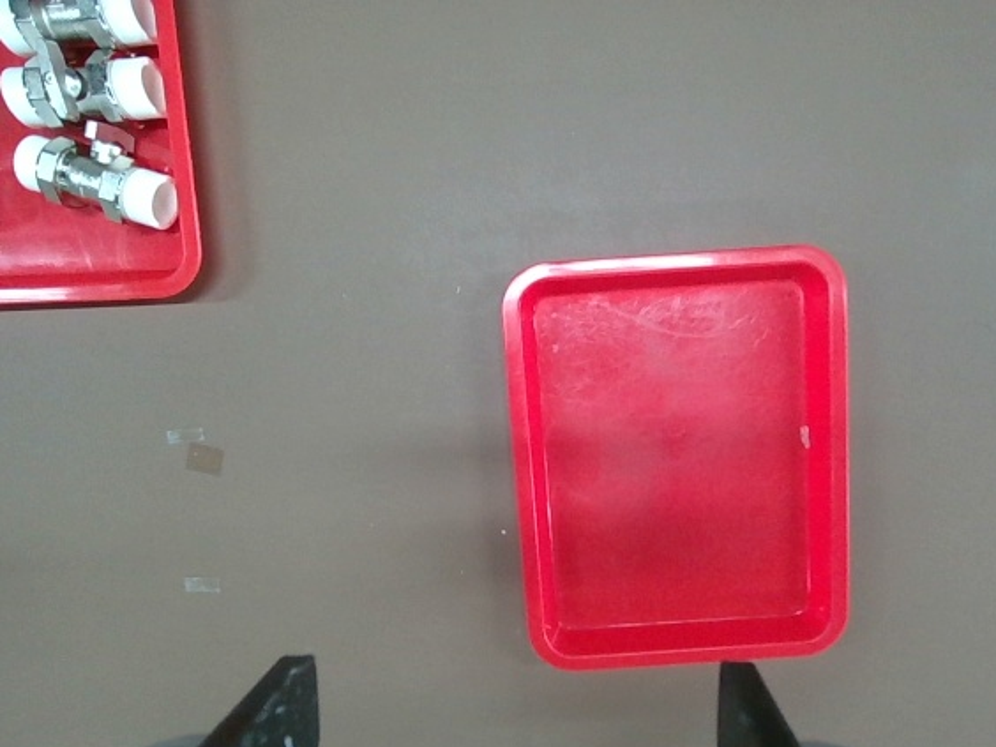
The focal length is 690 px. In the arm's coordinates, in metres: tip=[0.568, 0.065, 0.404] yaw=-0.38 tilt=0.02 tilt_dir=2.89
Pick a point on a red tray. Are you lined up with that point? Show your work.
Red tray: at (679, 451)
Spot straight below the gripper: (561, 440)
Offset right in the image ≈ 0.098 m
Offset up in the image ≈ -0.010 m
Image right, in the arm's axes = (cos(yaw), sin(yaw)) = (cos(-0.38), sin(-0.38)) = (0.929, -0.371)
Image up, in the arm's axes = (-sin(yaw), cos(yaw)) = (0.371, 0.929)
Move = offset right × image right + offset up × image up = 0.098 × (0.929, -0.371) + (-0.010) × (0.371, 0.929) = (0.087, -0.046) m
Target = tip + move = (0.568, 0.065) + (0.087, -0.046) = (0.655, 0.019) m
Distance to move = √(0.087² + (-0.046)²) = 0.098 m
Lined up (within 0.02 m)? 0.098 ≥ 0.02, so no
